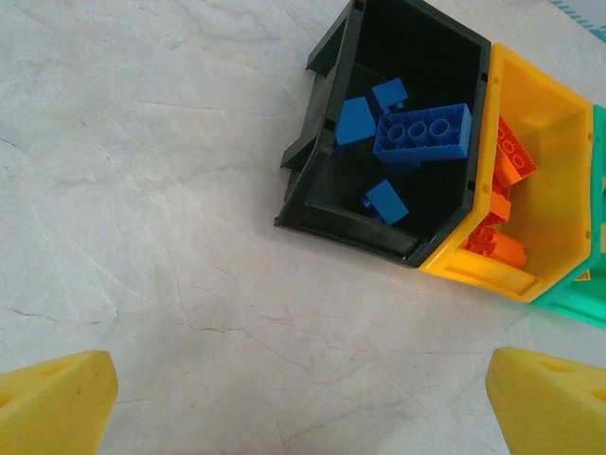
In the frame, the orange lego at pixel (514,165) relative to the blue brick at pixel (388,97) is on the right.
Sliding the black bin at pixel (380,42) over to the blue lego at pixel (434,133) would move it in the image in this vertical direction: down.
From the camera's view, the hand is located, with respect to the blue lego at pixel (434,133), on the left.
the location of the orange lego at pixel (514,165) relative to the black bin at pixel (380,42), in camera left/right, up/down, forward/back: 12.9 cm right, 9.4 cm down and 3.3 cm forward
